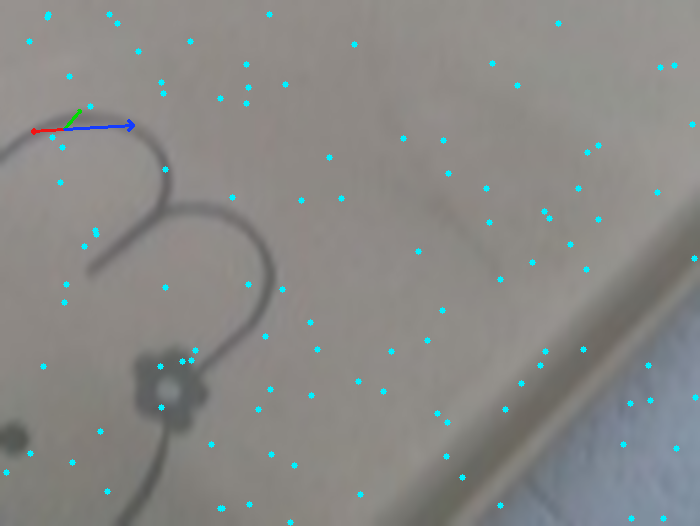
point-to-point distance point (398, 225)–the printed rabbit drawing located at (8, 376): 7 cm
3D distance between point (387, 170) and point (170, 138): 4 cm
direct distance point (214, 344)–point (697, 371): 7 cm
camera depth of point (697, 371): 20 cm
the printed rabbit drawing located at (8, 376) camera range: 17 cm
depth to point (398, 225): 19 cm
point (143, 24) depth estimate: 20 cm
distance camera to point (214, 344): 18 cm
